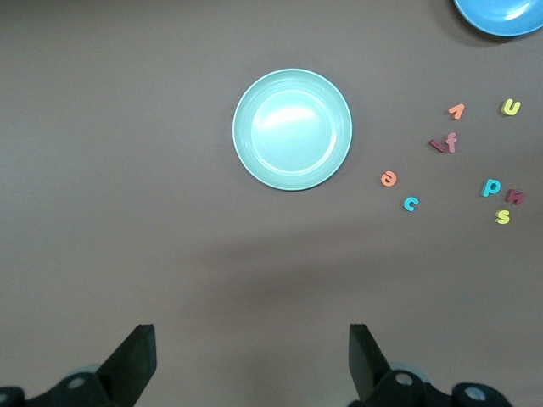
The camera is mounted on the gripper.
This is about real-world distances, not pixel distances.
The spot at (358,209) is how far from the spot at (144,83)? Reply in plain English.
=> Somewhere around 17 in.
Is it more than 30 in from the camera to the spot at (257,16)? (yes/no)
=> No.
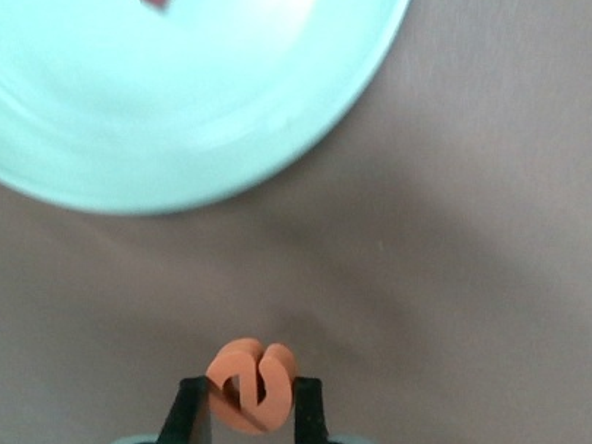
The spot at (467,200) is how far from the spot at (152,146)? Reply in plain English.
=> Somewhere around 4 in.
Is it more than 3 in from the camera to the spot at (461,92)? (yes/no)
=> Yes.
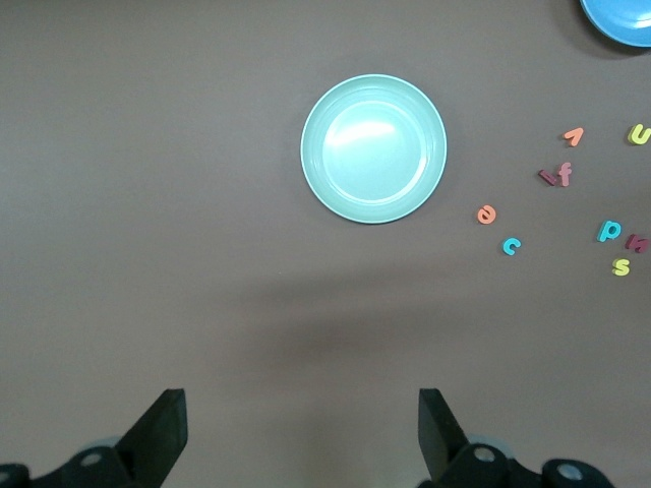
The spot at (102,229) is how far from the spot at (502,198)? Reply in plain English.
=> Somewhere around 23 in.
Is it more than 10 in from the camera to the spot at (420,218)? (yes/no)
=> Yes.
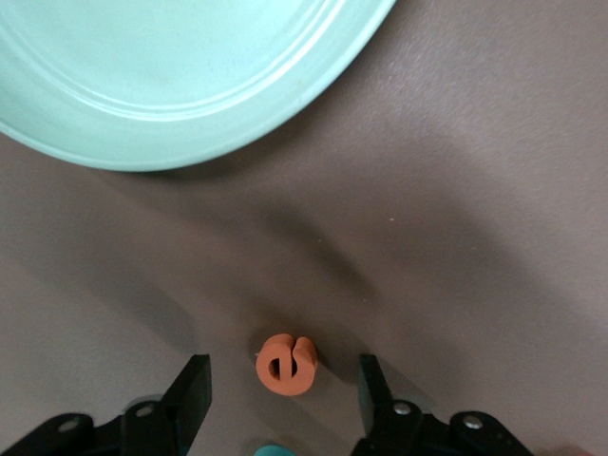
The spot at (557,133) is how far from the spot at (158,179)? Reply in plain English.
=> Somewhere around 6 in.
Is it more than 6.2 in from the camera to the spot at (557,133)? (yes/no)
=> No.
